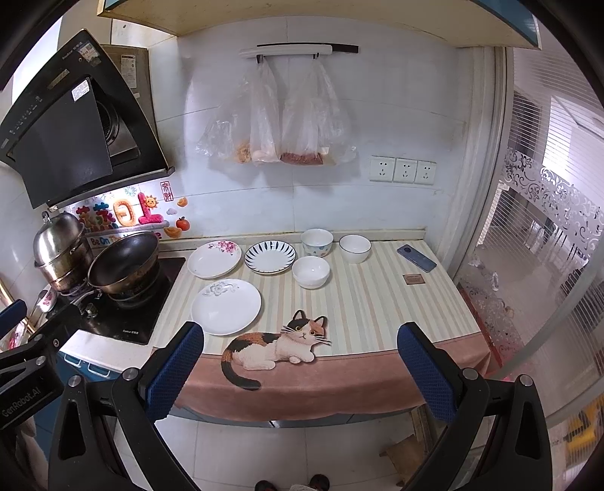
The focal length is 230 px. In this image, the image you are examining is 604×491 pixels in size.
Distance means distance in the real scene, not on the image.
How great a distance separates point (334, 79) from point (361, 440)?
147.3 cm

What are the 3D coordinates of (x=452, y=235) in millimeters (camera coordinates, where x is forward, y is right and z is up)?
(728, 555, 76)

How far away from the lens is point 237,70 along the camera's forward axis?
1.602ft

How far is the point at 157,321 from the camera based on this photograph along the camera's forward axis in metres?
0.587

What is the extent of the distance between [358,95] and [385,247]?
1.794 feet

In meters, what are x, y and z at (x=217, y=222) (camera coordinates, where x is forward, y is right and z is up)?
(0.819, -0.307, 0.125)

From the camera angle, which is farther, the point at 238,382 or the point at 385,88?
the point at 385,88

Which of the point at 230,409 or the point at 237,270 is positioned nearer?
the point at 230,409

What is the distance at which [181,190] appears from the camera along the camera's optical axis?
726 mm

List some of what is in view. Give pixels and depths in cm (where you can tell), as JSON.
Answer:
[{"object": "large white plate", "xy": [226, 307], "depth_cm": 64.0}, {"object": "steel pot", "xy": [60, 249]}, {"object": "small brown square", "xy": [414, 279], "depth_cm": 70.6}, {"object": "black wok", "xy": [125, 264], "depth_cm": 67.3}, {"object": "phone", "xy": [416, 258], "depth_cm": 78.2}, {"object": "plain white bowl", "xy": [311, 272], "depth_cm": 73.2}]

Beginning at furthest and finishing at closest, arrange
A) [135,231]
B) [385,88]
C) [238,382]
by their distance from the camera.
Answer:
1. [135,231]
2. [385,88]
3. [238,382]

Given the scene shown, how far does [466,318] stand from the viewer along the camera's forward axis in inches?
21.99

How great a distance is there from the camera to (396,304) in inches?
24.82

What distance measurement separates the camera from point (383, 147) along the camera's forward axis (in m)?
0.658

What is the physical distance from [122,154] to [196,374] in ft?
2.257

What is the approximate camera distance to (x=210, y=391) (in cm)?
45.4

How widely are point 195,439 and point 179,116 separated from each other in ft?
4.689

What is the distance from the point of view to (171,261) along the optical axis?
0.802 metres
